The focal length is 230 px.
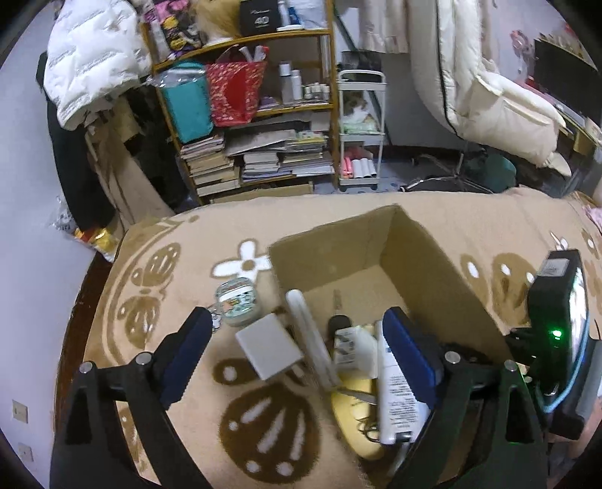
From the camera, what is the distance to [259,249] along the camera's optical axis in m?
0.347

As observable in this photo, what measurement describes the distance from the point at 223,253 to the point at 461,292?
0.320 metres

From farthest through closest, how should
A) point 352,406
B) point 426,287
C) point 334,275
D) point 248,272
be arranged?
1. point 248,272
2. point 334,275
3. point 426,287
4. point 352,406

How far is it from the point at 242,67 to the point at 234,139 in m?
0.363

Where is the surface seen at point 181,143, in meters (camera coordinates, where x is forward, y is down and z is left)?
(0.812, -0.425, 0.480)

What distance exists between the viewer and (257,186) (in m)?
1.073

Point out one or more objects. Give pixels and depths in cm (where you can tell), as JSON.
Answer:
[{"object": "clear earbud case", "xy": [237, 301]}, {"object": "open cardboard box", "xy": [350, 241], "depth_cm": 24.2}, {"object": "white square block", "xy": [269, 352], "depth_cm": 22.0}, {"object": "wooden shelf", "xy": [295, 109], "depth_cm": 80.2}, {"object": "white trolley", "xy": [361, 128], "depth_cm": 86.5}]

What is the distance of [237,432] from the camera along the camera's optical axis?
18.4cm

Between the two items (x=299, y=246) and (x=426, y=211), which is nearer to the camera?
(x=299, y=246)

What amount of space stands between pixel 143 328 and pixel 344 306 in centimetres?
29.3

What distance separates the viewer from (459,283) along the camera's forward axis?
0.544ft

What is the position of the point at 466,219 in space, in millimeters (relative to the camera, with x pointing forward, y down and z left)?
(354, -49, -322)

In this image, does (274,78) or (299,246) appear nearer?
(299,246)

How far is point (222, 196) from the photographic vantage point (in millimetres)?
1063

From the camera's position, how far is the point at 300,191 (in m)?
1.088

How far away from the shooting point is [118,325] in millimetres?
282

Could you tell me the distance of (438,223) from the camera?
14.02 inches

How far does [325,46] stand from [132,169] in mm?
920
